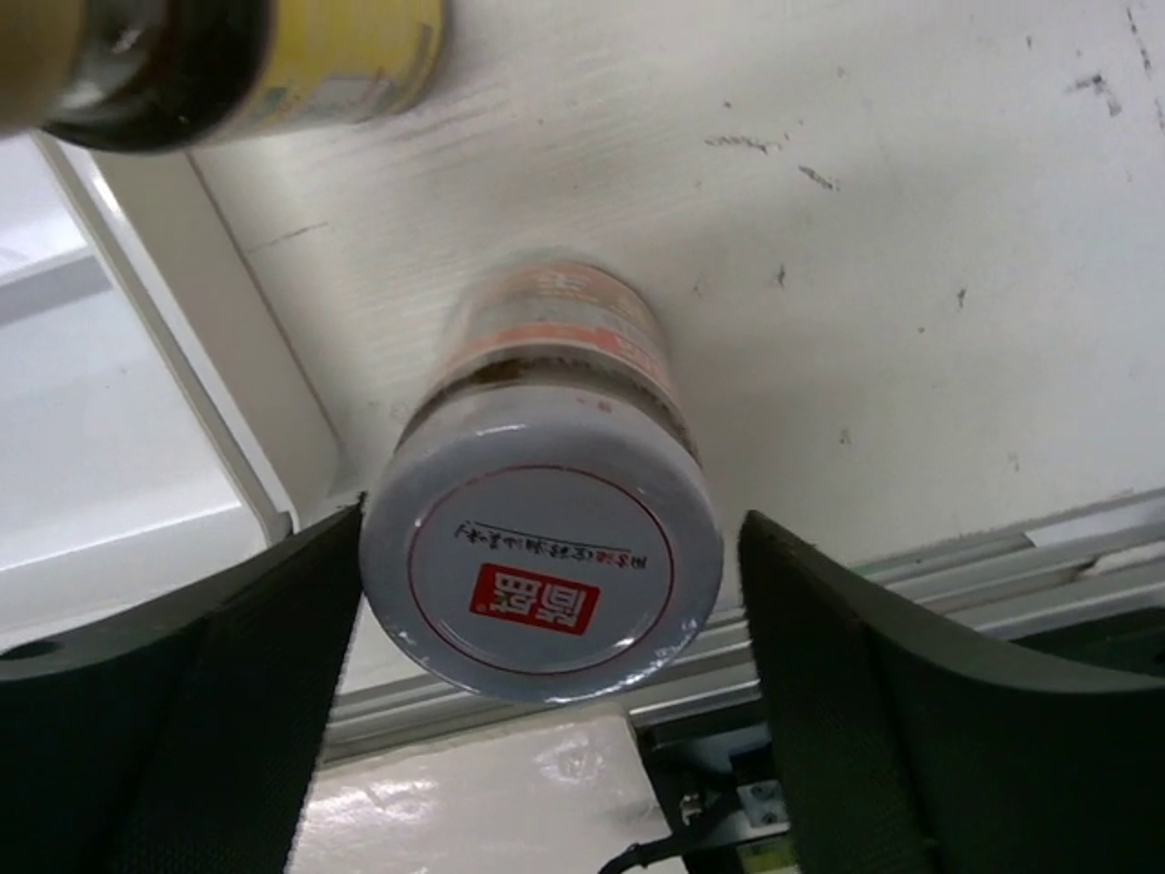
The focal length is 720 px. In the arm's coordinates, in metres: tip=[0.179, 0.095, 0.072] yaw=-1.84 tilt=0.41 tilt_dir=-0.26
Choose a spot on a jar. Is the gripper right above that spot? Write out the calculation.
Jar: pixel (543, 550)
Spot straight below the gripper: (552, 527)
Gap right in the image ≈ 0.000 m
Gap up in the image ≈ 0.016 m (measured in the arm's xy plane; from this camera angle, the point appears below the landing spot)
Image right, in the arm's axes = (cos(yaw), sin(yaw)) = (cos(-1.84), sin(-1.84)) = (-0.266, -0.964)
Image up, in the arm's axes = (-sin(yaw), cos(yaw)) = (0.964, -0.266)
Move = gap right × image right + gap up × image up = 0.000 × (-0.266, -0.964) + 0.016 × (0.964, -0.266) = (0.015, -0.004) m
New position = tip + move = (0.179, 0.095) + (0.015, -0.004) = (0.194, 0.091) m
Distance to move = √(0.015² + (-0.004)²) = 0.016 m
Lined up (within 0.02 m)? 0.016 < 0.02, so yes
